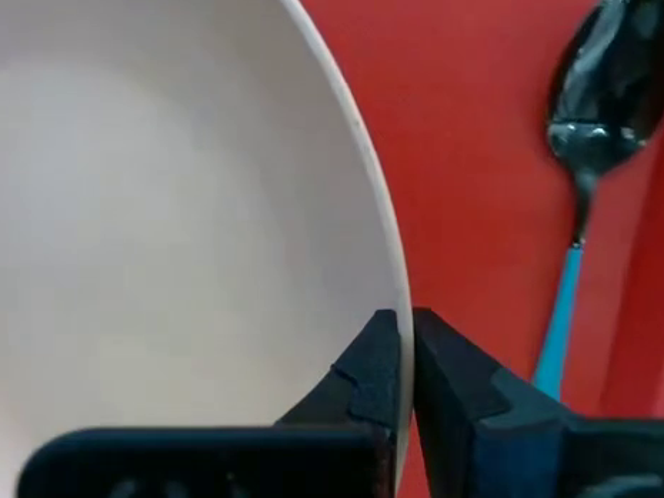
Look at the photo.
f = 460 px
Question: Work out how far the spot at pixel (290, 286) is from the camera's viewpoint. Answer in centimeters. Round it. Number only.
Answer: 13

Question: Need depth of the spot at pixel (283, 343) from the camera. Answer in centimeters. Round it. Number only.
Answer: 14

Question: How far apart, point to point, are the spot at pixel (283, 343) and the spot at pixel (223, 304) (centimeters)? Round it. Number only.
Answer: 2

Question: What's the distance between the spot at pixel (4, 117) and the spot at pixel (523, 455) (centimeters)? Round it. Number only.
Answer: 17

